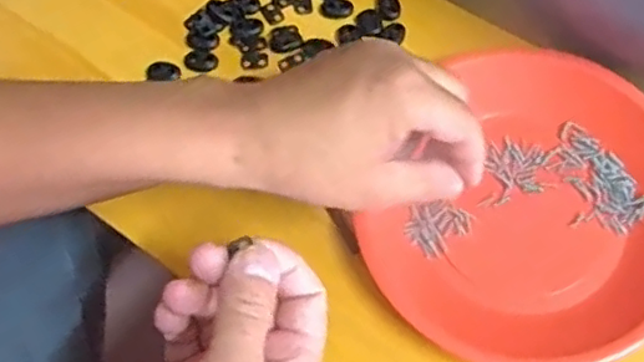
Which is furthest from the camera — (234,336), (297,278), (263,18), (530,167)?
(263,18)

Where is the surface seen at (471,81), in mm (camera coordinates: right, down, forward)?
(95, -63, 449)

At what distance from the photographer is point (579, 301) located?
1.327 feet

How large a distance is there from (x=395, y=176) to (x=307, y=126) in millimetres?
51

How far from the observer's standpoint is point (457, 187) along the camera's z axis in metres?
0.373

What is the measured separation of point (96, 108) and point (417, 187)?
156mm

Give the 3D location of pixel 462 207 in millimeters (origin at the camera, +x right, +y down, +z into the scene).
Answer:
(84, 15, 429)

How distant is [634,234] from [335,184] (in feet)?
0.631

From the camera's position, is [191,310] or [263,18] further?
[263,18]

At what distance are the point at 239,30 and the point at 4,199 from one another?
20.7 centimetres

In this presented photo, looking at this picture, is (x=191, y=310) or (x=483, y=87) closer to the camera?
(x=191, y=310)

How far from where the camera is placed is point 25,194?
341 millimetres

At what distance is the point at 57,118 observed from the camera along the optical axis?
1.117 ft

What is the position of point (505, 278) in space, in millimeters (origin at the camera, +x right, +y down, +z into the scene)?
(106, 56, 415)

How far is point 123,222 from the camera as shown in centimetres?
44.5

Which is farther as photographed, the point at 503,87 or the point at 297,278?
the point at 503,87

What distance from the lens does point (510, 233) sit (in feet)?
1.388

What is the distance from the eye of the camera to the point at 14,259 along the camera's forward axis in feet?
1.787

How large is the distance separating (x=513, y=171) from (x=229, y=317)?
0.208 metres

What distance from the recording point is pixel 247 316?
1.036 ft

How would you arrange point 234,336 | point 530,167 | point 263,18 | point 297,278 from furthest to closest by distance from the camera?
point 263,18 > point 530,167 > point 297,278 > point 234,336

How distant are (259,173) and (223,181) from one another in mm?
17

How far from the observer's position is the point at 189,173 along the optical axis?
336 millimetres
